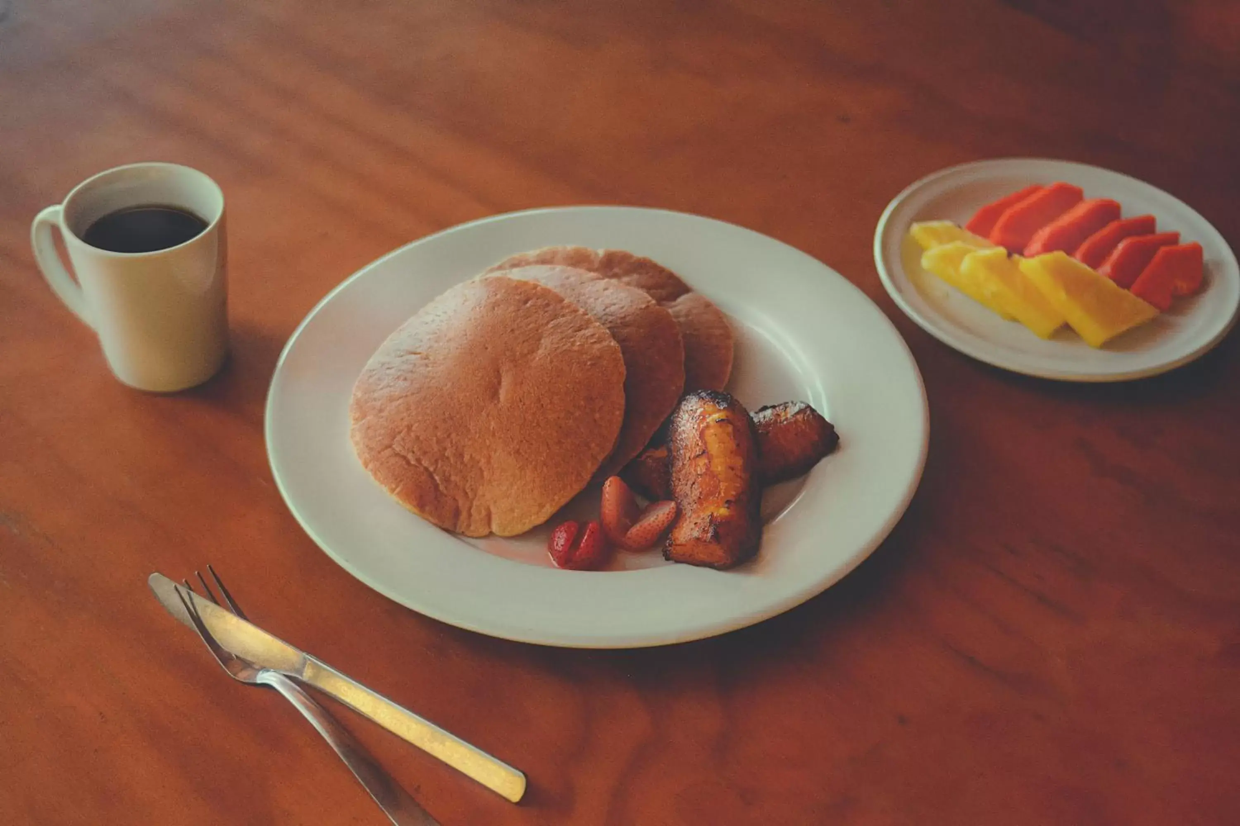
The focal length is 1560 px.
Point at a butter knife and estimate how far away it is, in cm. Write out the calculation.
Pixel: (344, 689)
Edge pixels: (146, 581), (522, 789)
Size in pixels = sqrt((522 - 146)^2 + (789 - 581)^2) = 430 px
True size ≈ 17.1 cm
Depth = focal length * true size / size in pixels = 1560 * 17.1 / 430 = 62.0 cm
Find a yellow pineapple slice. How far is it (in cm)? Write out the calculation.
Pixel: (1086, 297)
Edge pixels: (1022, 260), (1137, 326)
Size in pixels = sqrt((1137 - 1022)^2 + (326 - 260)^2) = 133 px
True size ≈ 6.6 cm
Depth = focal length * true size / size in pixels = 1560 * 6.6 / 133 = 77.4 cm
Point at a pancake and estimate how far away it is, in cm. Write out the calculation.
Pixel: (489, 405)
Edge pixels: (367, 469), (615, 343)
Size in pixels = sqrt((615 - 367)^2 + (469 - 343)^2) = 278 px
True size ≈ 12.3 cm
Depth = focal length * true size / size in pixels = 1560 * 12.3 / 278 = 69.0 cm
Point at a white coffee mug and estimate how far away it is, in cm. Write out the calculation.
Pixel: (144, 288)
Edge pixels: (102, 174), (189, 387)
Size in pixels = sqrt((189 - 102)^2 + (387 - 174)^2) = 230 px
True size ≈ 10.8 cm
Depth = focal length * true size / size in pixels = 1560 * 10.8 / 230 = 73.3 cm
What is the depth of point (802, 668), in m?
0.643
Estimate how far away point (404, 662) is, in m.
0.645
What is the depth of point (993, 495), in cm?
71.8
